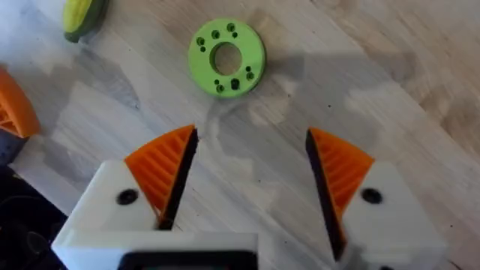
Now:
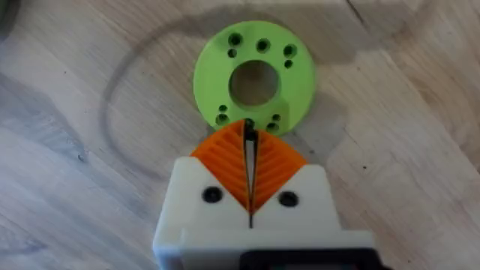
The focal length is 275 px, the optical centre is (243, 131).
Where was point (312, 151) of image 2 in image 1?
[289, 95]
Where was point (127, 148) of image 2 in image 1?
[165, 98]
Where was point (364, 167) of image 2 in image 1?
[329, 106]
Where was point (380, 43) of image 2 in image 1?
[326, 13]
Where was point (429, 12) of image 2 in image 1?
out of view
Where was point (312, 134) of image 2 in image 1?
[287, 82]
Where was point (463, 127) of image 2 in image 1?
[400, 70]
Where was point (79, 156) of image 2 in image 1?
[136, 105]
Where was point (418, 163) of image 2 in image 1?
[370, 100]
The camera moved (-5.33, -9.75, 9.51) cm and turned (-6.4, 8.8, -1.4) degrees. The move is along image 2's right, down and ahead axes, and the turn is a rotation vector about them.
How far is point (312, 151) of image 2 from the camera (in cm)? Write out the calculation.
In image 1: (289, 95)
Lens distortion: small
Corrected for the turn = (289, 95) rotated by (6.4, -8.8, 1.4) degrees = (248, 64)
Parallax in y = 64 - 151 = -87 px
Pixels from centre = 64 - 131 = -67 px
Depth = (focal length * move down - pixels from centre * move ahead) / parallax = (275 * (-9.75) - (-67) * 9.51) / (-87) = (-2681.25 - (-637.17)) / (-87) = -2044.08 / (-87) = 23.5 cm
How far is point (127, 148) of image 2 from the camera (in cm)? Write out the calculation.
In image 1: (165, 98)
Lens distortion: small
Corrected for the turn = (165, 98) rotated by (6.4, -8.8, 1.4) degrees = (116, 61)
Parallax in y = 61 - 148 = -87 px
Pixels from centre = 61 - 131 = -70 px
Depth = (focal length * move down - pixels from centre * move ahead) / parallax = (275 * (-9.75) - (-70) * 9.51) / (-87) = (-2681.25 - (-665.7)) / (-87) = -2015.55 / (-87) = 23.2 cm
